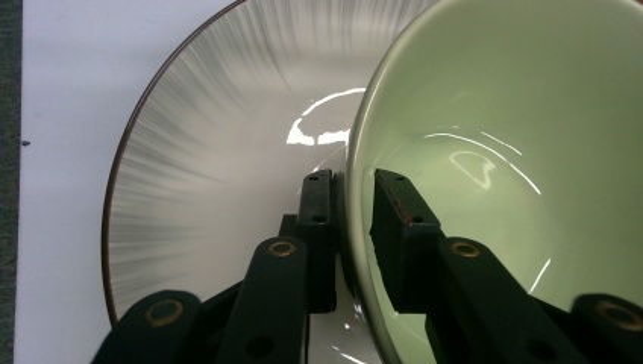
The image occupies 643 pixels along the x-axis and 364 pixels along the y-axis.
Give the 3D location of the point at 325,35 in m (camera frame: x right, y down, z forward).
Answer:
(0.001, -0.058, 0.129)

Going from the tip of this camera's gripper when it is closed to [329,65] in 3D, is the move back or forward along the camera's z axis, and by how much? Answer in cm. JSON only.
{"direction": "forward", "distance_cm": 2.0}

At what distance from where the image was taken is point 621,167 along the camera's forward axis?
10.0 cm

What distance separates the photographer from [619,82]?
0.090m

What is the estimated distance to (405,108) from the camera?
9.8 cm

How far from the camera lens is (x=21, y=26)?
0.121 metres

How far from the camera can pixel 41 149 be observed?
11.5 cm

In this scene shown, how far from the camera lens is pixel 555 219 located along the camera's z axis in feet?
0.393

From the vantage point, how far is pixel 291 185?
0.127 m

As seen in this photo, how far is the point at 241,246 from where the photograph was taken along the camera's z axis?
0.119 meters

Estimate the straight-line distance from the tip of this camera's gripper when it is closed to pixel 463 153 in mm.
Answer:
48

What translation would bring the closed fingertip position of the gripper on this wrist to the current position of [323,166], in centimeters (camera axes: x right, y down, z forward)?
(-0.9, -1.4, 1.7)

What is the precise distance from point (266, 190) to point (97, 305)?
0.227ft

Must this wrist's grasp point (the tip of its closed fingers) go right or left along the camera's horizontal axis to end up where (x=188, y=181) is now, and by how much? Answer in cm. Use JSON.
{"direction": "left", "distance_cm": 5.5}

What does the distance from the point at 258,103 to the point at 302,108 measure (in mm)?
17

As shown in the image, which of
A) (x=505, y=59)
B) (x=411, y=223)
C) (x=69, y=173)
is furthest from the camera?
(x=69, y=173)

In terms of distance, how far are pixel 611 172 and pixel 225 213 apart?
0.128 meters

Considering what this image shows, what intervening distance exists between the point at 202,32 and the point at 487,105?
0.317ft

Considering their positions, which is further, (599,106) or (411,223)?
(599,106)

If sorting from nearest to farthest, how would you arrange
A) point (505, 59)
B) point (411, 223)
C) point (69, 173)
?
point (411, 223)
point (505, 59)
point (69, 173)

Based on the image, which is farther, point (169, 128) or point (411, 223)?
point (169, 128)

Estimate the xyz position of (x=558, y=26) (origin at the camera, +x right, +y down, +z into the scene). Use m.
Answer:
(0.060, -0.040, 0.083)

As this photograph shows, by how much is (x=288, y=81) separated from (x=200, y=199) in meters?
0.056

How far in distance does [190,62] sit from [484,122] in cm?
10.2

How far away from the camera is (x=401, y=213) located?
72mm

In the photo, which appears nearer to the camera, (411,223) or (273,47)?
(411,223)

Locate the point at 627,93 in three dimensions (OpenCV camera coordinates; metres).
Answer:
(0.084, -0.025, 0.090)
